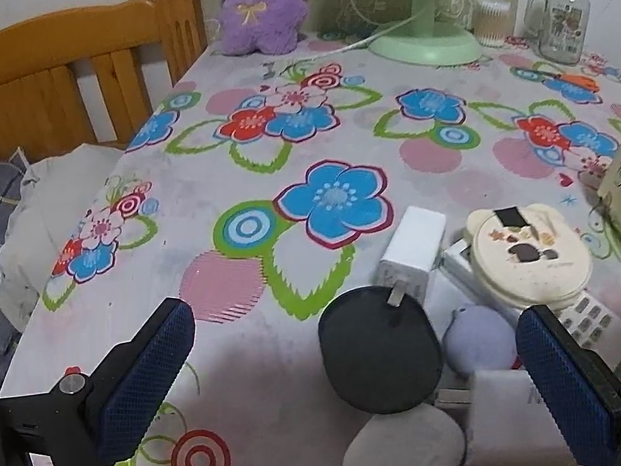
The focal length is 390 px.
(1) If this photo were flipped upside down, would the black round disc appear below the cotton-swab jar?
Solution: no
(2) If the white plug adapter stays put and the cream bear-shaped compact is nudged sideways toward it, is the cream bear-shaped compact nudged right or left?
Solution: left
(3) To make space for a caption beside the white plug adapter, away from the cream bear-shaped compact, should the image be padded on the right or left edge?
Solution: left
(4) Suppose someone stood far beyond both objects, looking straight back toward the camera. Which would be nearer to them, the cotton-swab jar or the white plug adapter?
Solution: the cotton-swab jar
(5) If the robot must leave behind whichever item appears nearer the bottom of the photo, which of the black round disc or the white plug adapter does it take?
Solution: the white plug adapter
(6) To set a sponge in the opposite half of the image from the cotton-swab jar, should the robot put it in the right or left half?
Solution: left
